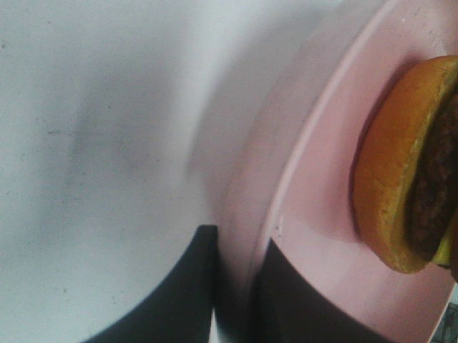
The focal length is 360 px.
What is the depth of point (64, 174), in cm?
13.2
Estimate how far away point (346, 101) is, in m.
0.14
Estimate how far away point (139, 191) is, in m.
0.15
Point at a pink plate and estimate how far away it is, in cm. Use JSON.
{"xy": [315, 215], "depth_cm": 14.3}
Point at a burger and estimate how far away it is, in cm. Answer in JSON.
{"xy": [391, 179], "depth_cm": 13.5}
